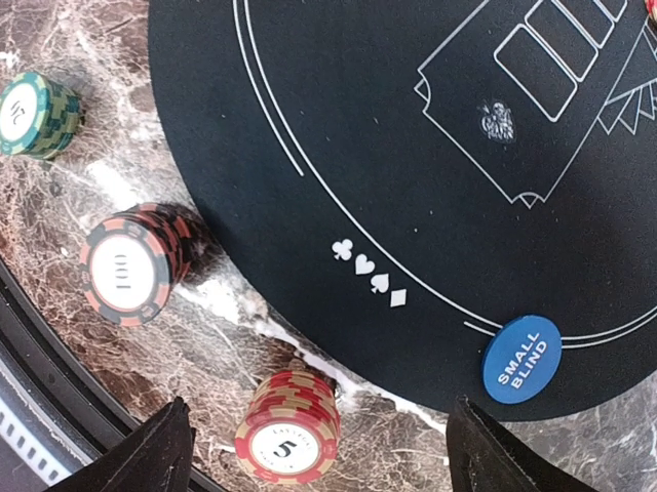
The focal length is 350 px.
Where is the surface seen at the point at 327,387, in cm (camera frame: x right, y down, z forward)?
(0.4, 6.4, 15.2)

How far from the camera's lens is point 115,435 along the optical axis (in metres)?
0.158

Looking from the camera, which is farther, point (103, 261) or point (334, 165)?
point (334, 165)

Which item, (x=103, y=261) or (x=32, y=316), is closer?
(x=103, y=261)

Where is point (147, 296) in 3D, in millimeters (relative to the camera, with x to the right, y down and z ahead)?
(-60, 18, 113)

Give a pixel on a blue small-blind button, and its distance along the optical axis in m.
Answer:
(522, 359), 0.150 m

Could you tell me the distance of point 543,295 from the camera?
5.94 inches

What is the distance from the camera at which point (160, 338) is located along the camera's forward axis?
153mm

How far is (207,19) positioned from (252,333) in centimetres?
14.8

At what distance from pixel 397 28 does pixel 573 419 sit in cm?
24.4

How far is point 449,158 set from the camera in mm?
144

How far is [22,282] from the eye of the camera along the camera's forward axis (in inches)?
5.86

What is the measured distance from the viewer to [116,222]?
0.361ft

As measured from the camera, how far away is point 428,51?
13.8 centimetres

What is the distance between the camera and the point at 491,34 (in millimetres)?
137

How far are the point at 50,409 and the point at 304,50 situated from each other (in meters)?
0.244

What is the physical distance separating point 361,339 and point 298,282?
3.8 centimetres
